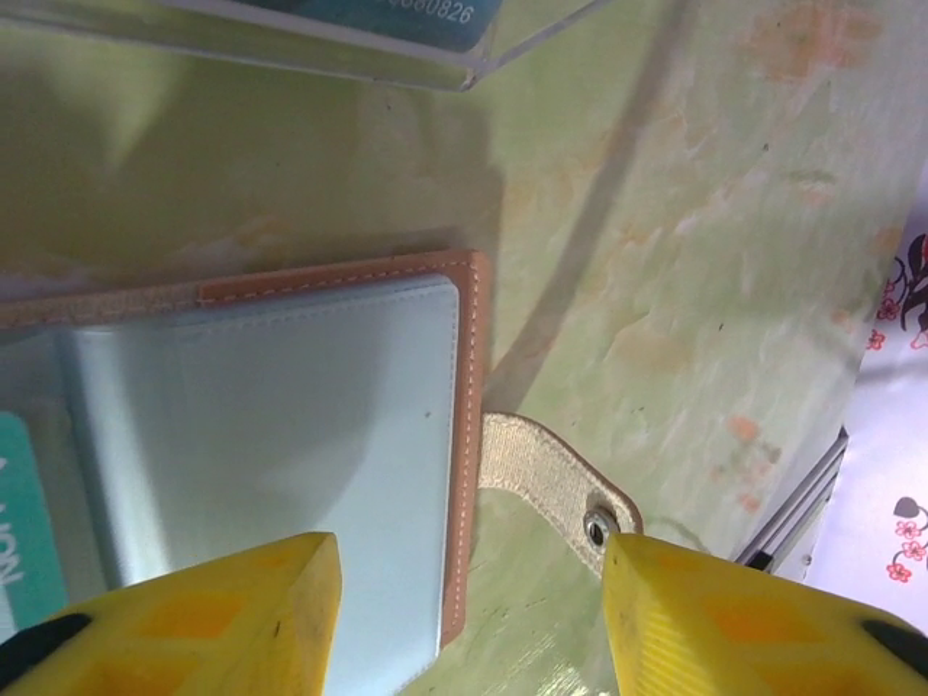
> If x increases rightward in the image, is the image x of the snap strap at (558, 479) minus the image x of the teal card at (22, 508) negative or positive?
positive
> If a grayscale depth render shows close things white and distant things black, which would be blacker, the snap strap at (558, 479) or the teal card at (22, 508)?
the snap strap
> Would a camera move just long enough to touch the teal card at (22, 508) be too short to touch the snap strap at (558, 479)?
yes
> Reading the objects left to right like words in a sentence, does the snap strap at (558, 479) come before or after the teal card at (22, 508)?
after
